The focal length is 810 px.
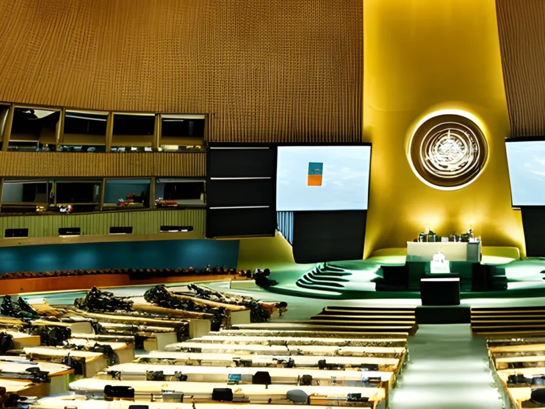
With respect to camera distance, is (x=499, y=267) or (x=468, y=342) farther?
(x=499, y=267)

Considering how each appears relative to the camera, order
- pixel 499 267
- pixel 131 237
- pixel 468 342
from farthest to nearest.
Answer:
1. pixel 131 237
2. pixel 499 267
3. pixel 468 342

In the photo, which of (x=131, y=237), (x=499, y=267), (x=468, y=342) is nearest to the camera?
(x=468, y=342)

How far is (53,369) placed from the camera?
1310 centimetres

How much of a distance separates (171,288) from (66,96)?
23.2ft

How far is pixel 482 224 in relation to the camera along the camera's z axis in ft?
99.4

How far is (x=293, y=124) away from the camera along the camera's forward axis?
2868cm

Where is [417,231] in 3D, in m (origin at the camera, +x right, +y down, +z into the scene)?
(5.62, 1.06, 30.94)

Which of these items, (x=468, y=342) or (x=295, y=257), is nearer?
(x=468, y=342)

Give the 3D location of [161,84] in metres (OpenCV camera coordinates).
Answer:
(-3.59, -4.03, 28.18)

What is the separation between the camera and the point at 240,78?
28.4m

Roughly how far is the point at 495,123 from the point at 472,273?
28.6ft

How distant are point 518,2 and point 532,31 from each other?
42.8 inches

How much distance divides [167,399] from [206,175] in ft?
60.3

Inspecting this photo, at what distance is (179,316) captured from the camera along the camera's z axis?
19012 millimetres

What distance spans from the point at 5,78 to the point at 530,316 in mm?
17170

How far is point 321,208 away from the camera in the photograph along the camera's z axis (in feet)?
94.1

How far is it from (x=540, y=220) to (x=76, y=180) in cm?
1606

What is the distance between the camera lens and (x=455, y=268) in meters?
24.4

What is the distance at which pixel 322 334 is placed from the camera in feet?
54.3

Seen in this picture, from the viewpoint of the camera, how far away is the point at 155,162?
28597mm

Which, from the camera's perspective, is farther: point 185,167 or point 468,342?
point 185,167

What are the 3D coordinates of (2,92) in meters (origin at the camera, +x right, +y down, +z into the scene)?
(-7.92, -3.33, 25.99)
